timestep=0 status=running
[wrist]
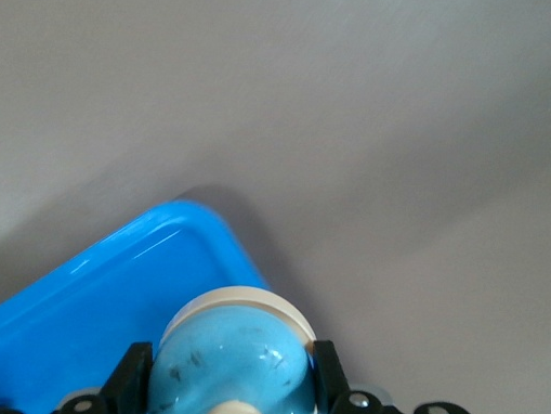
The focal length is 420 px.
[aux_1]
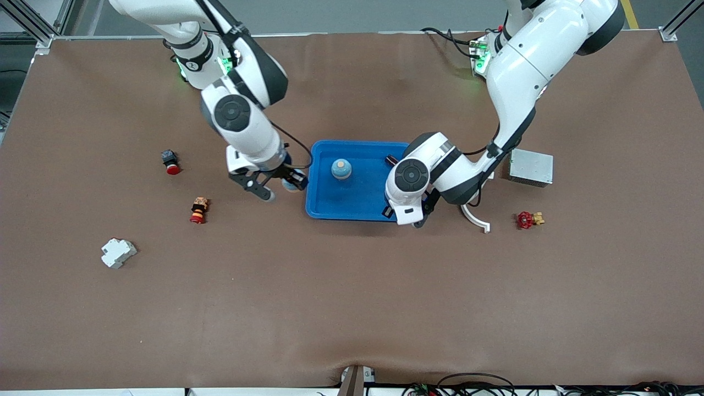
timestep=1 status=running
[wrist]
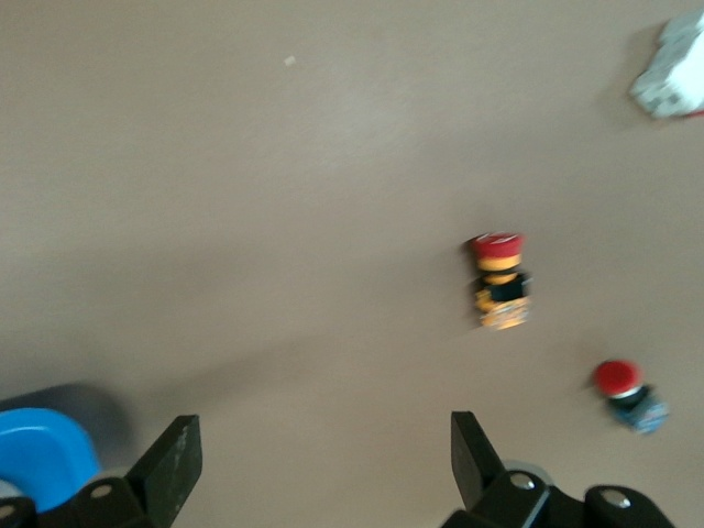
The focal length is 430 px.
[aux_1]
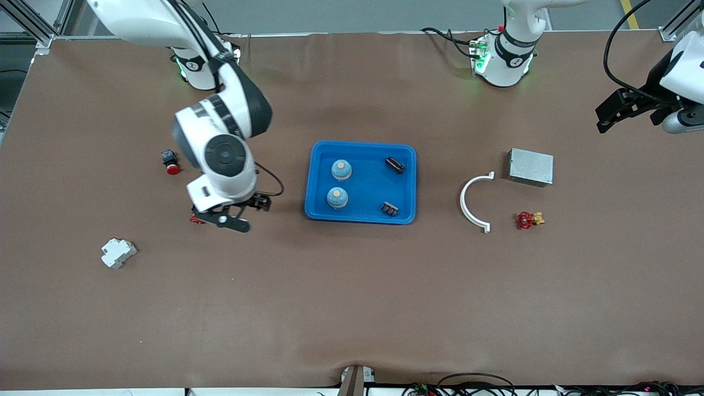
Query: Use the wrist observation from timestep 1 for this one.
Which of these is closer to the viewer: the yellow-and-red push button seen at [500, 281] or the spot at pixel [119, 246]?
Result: spot at pixel [119, 246]
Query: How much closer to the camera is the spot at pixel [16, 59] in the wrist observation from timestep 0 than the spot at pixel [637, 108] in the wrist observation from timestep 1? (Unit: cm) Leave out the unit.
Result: 11.0
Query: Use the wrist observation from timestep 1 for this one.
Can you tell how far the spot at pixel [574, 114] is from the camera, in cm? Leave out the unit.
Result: 37.5
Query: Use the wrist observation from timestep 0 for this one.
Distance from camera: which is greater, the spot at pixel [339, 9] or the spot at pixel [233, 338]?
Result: spot at pixel [339, 9]
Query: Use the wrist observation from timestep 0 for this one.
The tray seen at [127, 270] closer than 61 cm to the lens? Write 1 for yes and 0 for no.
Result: 1
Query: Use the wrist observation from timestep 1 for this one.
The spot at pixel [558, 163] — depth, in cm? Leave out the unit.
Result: 37.8
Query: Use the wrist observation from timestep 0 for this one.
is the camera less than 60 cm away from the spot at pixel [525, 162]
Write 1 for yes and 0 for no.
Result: 1
